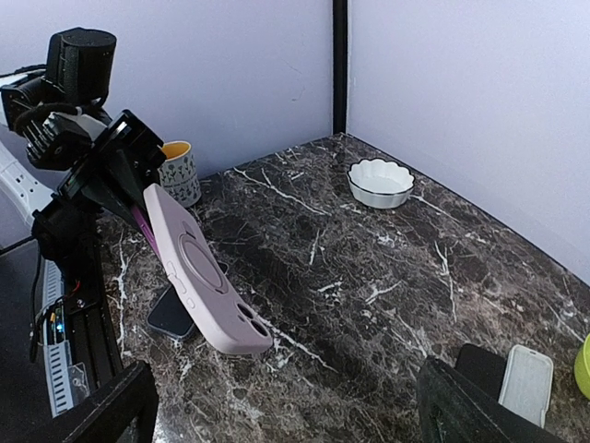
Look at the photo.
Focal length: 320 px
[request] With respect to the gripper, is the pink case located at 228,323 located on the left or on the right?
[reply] Left, I think.
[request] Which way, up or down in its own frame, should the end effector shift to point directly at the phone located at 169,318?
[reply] Move the gripper down.
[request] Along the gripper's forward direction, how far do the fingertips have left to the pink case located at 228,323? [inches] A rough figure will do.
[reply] 3in in the pointing direction.
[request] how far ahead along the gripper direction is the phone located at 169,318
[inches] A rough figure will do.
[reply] Close to 10in.
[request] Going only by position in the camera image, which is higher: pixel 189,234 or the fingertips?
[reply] Pixel 189,234 is higher in the camera image.
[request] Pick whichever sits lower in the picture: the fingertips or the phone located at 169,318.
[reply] The fingertips are lower in the picture.
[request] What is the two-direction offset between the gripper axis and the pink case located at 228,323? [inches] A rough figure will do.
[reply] Move 1in left and 2in down.
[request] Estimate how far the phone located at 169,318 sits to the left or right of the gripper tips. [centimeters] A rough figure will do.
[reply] 17cm left.
